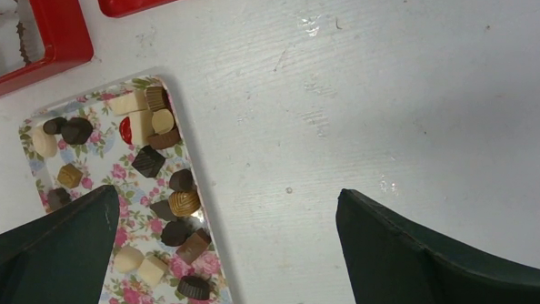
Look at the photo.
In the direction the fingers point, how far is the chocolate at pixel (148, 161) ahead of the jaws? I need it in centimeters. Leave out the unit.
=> 17
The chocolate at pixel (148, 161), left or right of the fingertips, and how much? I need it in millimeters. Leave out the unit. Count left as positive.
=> 85
